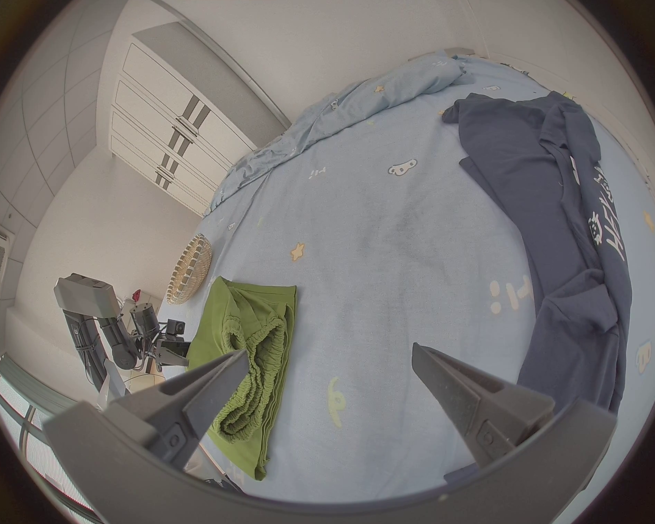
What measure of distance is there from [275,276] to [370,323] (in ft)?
0.655

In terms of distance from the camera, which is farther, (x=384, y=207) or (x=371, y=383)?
(x=384, y=207)

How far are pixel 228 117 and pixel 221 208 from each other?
2.414ft

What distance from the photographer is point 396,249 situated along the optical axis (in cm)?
21.3

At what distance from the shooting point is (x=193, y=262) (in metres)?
0.467

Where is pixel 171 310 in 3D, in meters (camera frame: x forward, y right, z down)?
(0.646, -0.720, 0.223)

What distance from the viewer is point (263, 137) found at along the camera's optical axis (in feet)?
4.041

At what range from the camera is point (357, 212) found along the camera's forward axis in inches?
11.12

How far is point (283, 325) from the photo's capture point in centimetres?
23.1

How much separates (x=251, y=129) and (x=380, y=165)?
1.370m

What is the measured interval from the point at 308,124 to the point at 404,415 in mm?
833

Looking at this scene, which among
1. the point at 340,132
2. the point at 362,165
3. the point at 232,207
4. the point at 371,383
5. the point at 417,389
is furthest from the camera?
the point at 232,207

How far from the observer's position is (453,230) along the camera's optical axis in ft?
0.596

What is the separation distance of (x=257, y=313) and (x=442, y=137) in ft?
1.446

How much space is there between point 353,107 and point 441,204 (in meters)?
0.508

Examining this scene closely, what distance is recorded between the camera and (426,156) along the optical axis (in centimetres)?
25.7

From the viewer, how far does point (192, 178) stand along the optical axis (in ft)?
4.938

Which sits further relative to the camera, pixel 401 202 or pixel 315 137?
pixel 315 137

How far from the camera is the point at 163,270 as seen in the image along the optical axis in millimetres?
2328

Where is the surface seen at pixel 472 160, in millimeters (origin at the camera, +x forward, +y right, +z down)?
(198, 214, -150)

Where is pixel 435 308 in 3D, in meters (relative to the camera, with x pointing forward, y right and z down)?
(0.157, 0.107, 0.045)

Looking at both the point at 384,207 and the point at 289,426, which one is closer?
the point at 289,426

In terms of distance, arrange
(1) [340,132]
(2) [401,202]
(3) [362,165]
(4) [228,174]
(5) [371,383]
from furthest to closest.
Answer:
(4) [228,174], (1) [340,132], (3) [362,165], (2) [401,202], (5) [371,383]
